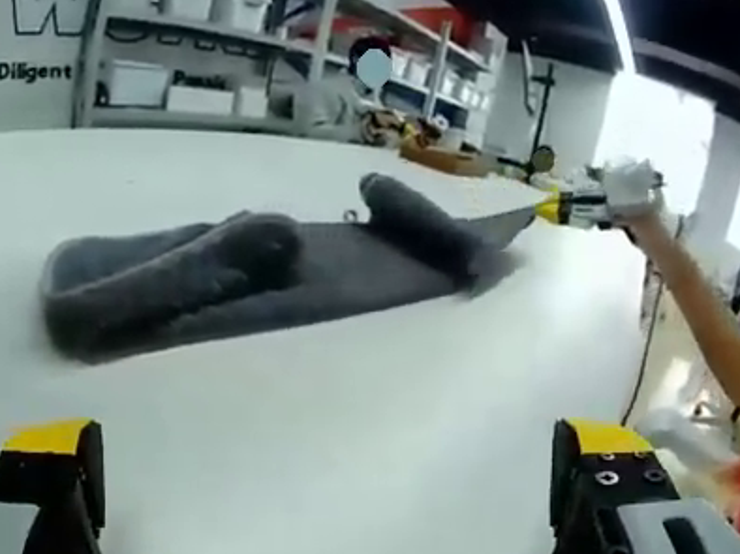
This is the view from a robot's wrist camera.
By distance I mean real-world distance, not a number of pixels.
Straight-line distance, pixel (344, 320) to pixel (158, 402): 15.3 centimetres.
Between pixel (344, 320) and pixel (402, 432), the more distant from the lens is pixel (344, 320).
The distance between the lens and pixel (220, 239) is 24.4 centimetres.
